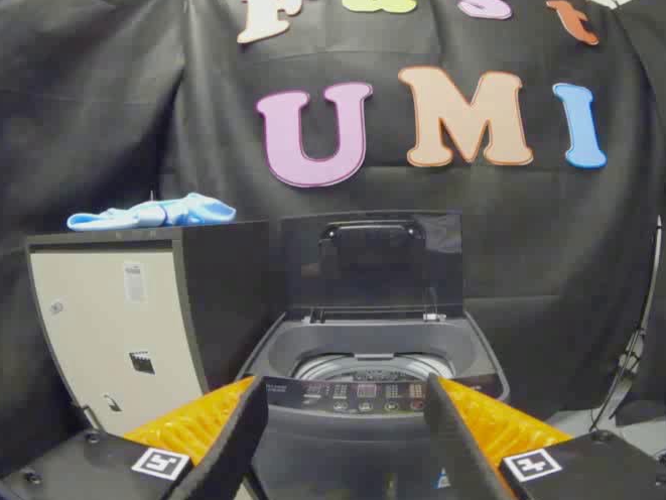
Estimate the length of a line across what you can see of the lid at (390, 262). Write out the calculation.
Actual span ≈ 33.9 cm
Opposite edges: (281, 262), (460, 262)
Span in pixels = 460 − 281 = 179 px
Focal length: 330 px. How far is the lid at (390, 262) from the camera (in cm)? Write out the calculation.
Distance = focal length × actual span / span in pixels = 330 × 33.9 / 179 = 62.5 cm
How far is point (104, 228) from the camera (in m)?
0.34
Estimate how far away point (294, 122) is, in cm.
77.7
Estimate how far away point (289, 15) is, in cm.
71.7
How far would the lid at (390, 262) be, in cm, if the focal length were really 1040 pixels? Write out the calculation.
Distance = focal length × actual span / span in pixels = 1040 × 33.9 / 179 = 197.0 cm
